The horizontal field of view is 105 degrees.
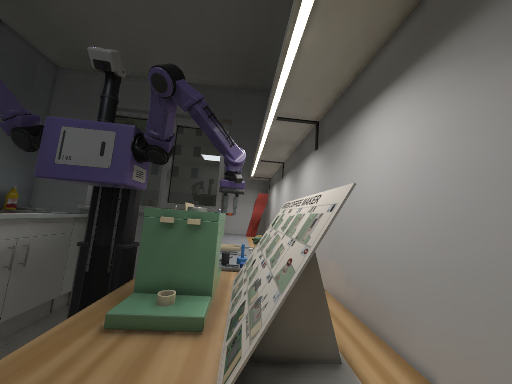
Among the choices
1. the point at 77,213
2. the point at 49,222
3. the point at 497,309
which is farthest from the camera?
the point at 77,213

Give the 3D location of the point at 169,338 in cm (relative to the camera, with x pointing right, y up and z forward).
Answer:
(-14.5, -24.6, 33.2)

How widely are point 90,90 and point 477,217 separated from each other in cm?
312.6

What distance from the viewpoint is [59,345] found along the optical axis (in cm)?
29.7

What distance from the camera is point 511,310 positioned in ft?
0.686

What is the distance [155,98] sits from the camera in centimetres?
67.0

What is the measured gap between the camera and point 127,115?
2.300 metres

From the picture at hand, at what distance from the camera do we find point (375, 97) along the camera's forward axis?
0.465 metres

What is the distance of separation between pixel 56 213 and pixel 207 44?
2.017 meters

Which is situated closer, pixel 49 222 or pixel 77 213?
pixel 49 222

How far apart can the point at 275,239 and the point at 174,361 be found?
266mm

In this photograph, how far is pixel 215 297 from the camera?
506 millimetres

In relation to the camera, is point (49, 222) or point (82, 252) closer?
point (82, 252)

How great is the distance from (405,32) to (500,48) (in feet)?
0.683

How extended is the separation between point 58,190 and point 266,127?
2437mm

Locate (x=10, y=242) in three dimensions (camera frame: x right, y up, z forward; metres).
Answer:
(-1.710, -0.352, 1.376)

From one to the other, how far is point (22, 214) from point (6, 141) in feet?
3.089

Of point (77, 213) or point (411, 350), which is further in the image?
point (77, 213)

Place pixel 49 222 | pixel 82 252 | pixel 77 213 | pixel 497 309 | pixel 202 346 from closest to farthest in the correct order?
pixel 497 309 < pixel 202 346 < pixel 82 252 < pixel 49 222 < pixel 77 213

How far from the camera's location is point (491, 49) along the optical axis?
24.6 cm

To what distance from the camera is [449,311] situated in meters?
0.269

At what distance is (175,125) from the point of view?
7.578 feet

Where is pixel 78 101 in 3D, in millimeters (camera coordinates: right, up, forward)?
(-1967, 1003, 2189)
